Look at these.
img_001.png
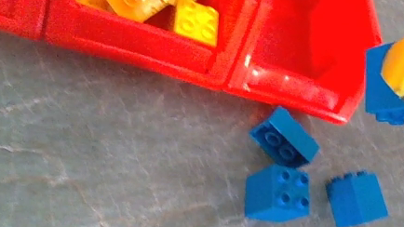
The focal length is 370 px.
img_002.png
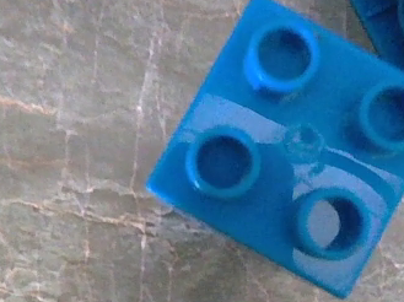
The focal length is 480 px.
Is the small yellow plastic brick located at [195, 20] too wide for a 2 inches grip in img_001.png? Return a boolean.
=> false
